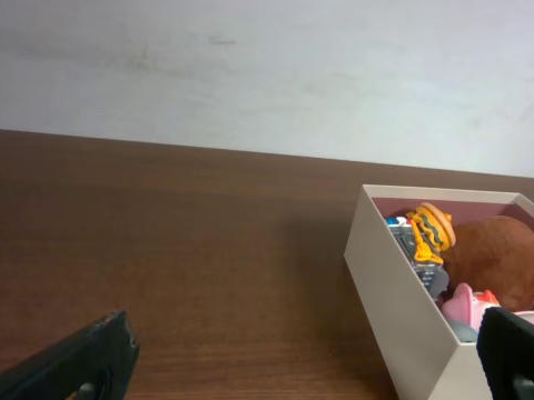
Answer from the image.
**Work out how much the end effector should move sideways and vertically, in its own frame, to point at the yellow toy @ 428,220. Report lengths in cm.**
11.3 cm to the right / 9.6 cm down

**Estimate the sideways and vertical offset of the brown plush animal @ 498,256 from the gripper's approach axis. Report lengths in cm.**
17.5 cm to the right / 12.0 cm down

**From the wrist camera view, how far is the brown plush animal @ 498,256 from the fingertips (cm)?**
~29.6 cm

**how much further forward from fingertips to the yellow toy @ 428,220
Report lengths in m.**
~0.231 m

